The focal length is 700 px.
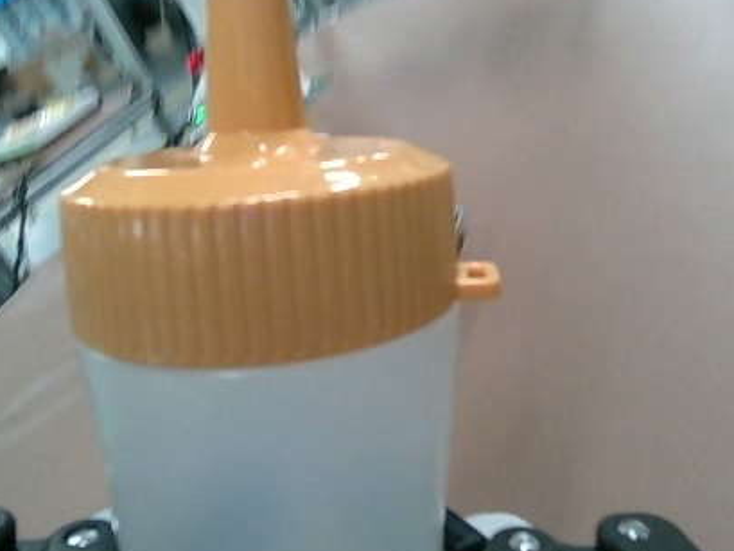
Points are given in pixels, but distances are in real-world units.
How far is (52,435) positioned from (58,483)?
70 millimetres

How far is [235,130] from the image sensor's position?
90 mm

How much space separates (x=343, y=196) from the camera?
3.06 inches

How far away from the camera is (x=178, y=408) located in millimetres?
80

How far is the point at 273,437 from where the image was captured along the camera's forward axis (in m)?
0.08

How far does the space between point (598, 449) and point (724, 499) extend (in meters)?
0.06

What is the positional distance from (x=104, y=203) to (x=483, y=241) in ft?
1.63

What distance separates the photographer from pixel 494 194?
0.61 metres

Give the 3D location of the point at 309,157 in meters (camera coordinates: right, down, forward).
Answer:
(-0.007, -0.015, 0.086)

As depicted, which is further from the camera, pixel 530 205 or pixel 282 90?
pixel 530 205

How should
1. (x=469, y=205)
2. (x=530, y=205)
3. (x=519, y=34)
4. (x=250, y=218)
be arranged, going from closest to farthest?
1. (x=250, y=218)
2. (x=530, y=205)
3. (x=469, y=205)
4. (x=519, y=34)

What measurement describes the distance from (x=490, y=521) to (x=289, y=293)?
0.873ft

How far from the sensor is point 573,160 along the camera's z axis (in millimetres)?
606

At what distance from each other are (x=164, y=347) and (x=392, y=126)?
0.81 metres

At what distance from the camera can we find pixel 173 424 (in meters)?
0.08

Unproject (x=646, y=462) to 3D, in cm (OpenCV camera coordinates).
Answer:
(13.3, 8.8, 33.6)

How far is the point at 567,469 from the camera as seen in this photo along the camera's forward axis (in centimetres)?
35.2

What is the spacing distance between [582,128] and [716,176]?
0.563ft

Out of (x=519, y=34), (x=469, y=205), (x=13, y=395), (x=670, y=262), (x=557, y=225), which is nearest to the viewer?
(x=670, y=262)

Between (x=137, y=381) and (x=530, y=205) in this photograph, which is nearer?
(x=137, y=381)

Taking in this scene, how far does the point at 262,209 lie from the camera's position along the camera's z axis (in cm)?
7.5

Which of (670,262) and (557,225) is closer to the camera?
(670,262)

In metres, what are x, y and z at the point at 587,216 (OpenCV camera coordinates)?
(0.168, -0.046, 0.527)
